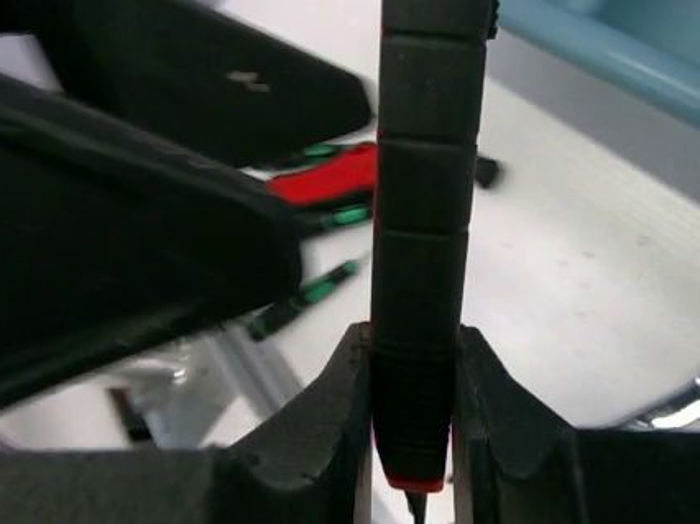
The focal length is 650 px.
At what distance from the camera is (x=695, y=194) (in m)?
0.30

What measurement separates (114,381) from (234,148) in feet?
1.33

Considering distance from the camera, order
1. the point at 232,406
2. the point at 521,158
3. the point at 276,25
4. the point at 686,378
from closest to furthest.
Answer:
the point at 686,378, the point at 521,158, the point at 232,406, the point at 276,25

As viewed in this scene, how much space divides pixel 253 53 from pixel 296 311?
312mm

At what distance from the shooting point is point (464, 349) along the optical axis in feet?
0.40

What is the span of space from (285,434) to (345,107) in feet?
0.33

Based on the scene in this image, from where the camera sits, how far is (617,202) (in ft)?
1.07

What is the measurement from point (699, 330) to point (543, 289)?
0.08 metres

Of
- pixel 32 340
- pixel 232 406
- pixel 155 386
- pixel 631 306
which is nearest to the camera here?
pixel 32 340

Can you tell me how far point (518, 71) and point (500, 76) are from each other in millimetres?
13

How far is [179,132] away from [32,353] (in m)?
0.10

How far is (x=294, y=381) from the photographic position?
45.2 cm

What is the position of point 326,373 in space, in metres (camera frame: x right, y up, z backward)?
(-0.004, -0.019, -0.113)

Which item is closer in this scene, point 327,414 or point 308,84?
point 327,414

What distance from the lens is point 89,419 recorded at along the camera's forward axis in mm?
605

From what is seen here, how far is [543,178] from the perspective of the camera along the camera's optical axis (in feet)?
1.18

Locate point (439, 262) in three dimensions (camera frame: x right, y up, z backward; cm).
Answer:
(1.5, 0.0, -11.0)

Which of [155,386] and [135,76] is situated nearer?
[135,76]

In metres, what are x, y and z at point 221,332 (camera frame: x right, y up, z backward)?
(-0.099, -0.054, -0.515)

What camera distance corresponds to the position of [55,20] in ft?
0.55

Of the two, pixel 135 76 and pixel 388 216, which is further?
pixel 135 76

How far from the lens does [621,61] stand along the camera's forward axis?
246 mm

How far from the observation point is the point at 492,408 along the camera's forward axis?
0.305 ft
